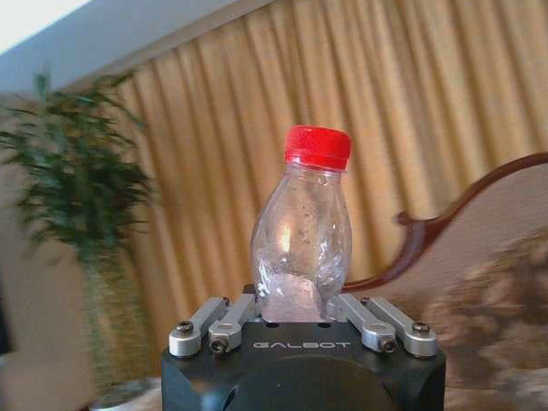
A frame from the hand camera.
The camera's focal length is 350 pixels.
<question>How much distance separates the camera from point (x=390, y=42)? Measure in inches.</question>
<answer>It's roughly 76.7 inches from the lens.</answer>
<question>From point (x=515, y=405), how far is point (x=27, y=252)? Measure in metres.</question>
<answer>About 2.724 metres apart.</answer>
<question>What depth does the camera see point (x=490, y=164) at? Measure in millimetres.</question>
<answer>Point (x=490, y=164) sits about 1848 millimetres away.</answer>
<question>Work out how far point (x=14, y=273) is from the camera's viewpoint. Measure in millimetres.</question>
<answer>Around 2267 millimetres.</answer>
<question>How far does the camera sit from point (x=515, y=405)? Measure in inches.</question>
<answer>About 37.8 inches from the camera.</answer>
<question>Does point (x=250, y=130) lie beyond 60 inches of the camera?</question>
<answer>yes</answer>
